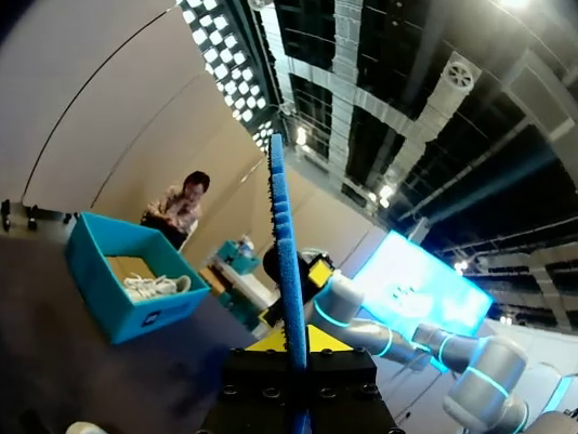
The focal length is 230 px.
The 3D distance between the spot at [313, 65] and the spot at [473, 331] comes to 5.4 meters.
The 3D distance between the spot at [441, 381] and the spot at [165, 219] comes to 3.0 meters.
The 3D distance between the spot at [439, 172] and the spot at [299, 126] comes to 4.4 meters.
